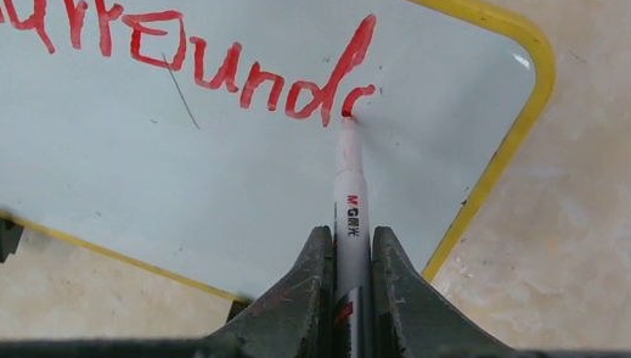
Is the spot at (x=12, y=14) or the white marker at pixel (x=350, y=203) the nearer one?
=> white marker at pixel (x=350, y=203)
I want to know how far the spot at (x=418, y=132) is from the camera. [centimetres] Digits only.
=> 17.7
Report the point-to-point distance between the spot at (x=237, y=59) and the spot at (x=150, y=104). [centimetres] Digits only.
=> 5.0
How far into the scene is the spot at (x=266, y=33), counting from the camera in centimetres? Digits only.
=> 16.9
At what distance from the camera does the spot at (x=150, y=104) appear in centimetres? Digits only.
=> 21.1
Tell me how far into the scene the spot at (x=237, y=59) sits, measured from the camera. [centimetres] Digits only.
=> 18.0
